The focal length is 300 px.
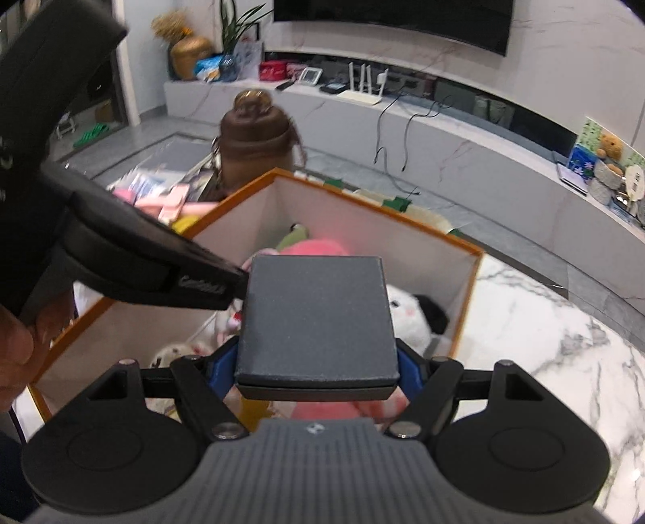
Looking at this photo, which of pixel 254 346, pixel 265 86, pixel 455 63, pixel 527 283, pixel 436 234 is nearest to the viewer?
pixel 254 346

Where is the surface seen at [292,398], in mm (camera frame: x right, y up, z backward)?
(-10, -52, -116)

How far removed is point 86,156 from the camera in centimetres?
166.7

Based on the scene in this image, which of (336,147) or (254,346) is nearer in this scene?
(254,346)

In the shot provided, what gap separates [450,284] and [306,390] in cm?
19.7

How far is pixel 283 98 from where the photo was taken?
54.90 inches

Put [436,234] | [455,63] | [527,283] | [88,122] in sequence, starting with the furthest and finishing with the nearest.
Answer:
[88,122] → [455,63] → [527,283] → [436,234]

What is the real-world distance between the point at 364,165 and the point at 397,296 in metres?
1.27

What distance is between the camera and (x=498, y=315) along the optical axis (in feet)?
1.05

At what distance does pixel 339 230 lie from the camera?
0.970ft

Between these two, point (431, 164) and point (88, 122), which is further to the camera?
point (88, 122)

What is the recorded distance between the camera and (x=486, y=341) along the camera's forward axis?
0.30 meters

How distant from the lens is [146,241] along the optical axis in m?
0.07

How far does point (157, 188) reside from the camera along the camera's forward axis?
0.43 metres

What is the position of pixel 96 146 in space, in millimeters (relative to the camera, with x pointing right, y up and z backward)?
(-1790, 1016, -1807)

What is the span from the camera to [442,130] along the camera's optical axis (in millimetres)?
1065

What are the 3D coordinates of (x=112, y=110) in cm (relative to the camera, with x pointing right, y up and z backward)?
(-188.1, 148.1, -200.6)

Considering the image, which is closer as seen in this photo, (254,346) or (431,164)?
(254,346)

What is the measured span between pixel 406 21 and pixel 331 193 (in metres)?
1.27

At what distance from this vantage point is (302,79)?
1.48 m

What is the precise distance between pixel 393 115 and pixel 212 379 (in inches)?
51.84

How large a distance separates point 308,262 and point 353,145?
1.36 m

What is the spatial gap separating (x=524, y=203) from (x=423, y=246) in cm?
111.6
